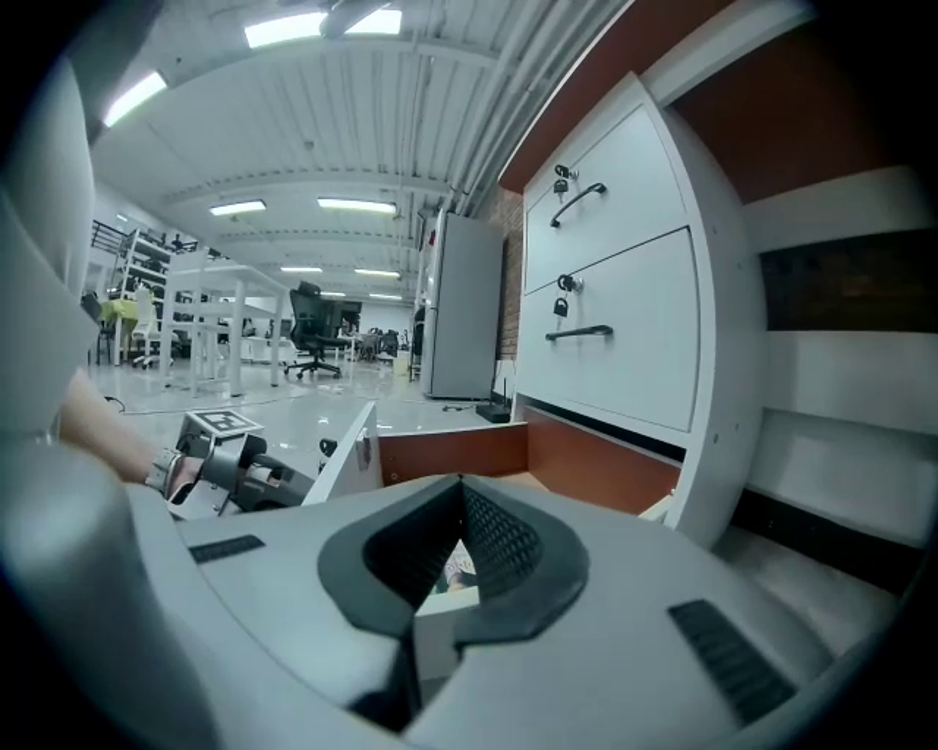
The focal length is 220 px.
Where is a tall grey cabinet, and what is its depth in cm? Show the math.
Pixel: (465, 301)
Opposite edges: (426, 304), (499, 310)
Size in pixels = √((499 − 426)² + (310 − 304)²) = 73 px
Physical size ≈ 58.3 cm
Distance from the camera = focal length × physical size / size in pixels = 220 × 58.3 / 73 = 175.7 cm
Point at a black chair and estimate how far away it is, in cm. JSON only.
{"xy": [309, 315], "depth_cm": 235.3}
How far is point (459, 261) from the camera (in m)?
1.644
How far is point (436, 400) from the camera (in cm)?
165.4
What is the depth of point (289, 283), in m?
4.550
